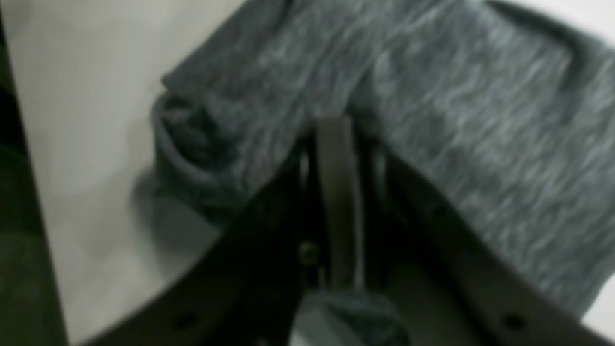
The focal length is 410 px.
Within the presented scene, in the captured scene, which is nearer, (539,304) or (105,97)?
(539,304)

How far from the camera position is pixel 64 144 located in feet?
0.704

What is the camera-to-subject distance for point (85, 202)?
0.205m

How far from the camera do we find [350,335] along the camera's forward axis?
0.174 metres

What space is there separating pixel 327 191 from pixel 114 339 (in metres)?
0.053

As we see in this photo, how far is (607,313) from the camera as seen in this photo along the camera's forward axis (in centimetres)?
16.1

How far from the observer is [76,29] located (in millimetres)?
233

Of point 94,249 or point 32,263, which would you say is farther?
point 32,263

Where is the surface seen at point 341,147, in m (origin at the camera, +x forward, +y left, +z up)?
(0.100, -0.009, 0.006)

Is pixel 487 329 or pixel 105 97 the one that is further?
pixel 105 97

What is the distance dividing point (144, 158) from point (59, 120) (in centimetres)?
5.0

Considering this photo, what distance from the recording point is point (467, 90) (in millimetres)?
176

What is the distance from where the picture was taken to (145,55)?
224 millimetres

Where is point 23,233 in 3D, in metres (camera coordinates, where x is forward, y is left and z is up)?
(1.054, 0.671, -0.145)

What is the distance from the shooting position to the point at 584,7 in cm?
20.3

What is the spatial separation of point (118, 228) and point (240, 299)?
0.155 metres

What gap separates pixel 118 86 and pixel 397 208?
18.4 cm

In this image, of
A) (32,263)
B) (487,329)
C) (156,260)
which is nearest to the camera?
(487,329)

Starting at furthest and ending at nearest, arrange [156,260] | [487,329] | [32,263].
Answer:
[32,263]
[156,260]
[487,329]

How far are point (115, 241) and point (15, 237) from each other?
1053 mm

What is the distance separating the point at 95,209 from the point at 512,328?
19.5cm

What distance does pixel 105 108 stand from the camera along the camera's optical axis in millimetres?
218

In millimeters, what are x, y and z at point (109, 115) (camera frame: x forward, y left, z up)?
(217, 97, 28)
